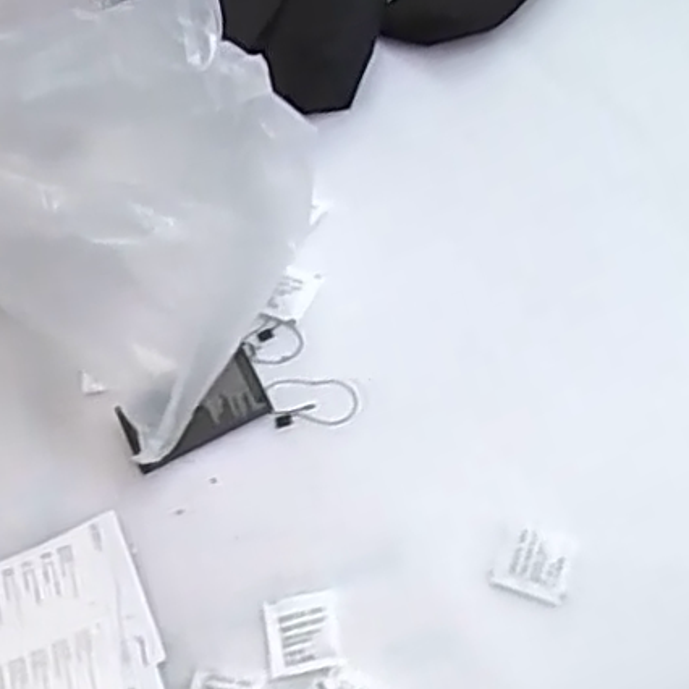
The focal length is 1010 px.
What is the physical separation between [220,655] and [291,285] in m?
0.245

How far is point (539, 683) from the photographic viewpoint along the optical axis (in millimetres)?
558

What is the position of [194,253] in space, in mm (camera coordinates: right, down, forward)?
(-88, -55, 605)

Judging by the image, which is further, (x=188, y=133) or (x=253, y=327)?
(x=253, y=327)

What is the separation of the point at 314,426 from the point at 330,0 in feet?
1.263

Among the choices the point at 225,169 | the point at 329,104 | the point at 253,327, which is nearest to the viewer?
the point at 225,169

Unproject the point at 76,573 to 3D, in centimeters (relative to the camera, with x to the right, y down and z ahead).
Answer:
(-14.9, 12.7, 59.6)

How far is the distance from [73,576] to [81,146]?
0.807 feet

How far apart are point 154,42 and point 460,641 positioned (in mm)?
369

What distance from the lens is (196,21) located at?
0.559 meters

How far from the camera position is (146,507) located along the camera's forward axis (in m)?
0.633

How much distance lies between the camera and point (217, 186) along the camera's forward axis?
2.000 ft

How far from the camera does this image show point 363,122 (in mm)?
795

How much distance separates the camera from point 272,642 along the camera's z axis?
1.897 feet

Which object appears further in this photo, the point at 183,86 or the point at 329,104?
the point at 329,104

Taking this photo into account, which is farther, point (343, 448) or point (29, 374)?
point (29, 374)

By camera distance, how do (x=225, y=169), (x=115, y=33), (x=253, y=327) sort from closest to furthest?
(x=115, y=33) < (x=225, y=169) < (x=253, y=327)

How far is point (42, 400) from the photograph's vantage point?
700mm

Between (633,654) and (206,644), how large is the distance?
23.3cm

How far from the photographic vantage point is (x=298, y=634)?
57.7cm

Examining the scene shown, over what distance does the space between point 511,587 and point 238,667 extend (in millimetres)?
156

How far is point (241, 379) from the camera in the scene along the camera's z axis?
662 millimetres

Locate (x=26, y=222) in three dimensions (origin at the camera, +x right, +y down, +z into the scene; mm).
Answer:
(-181, -71, 590)
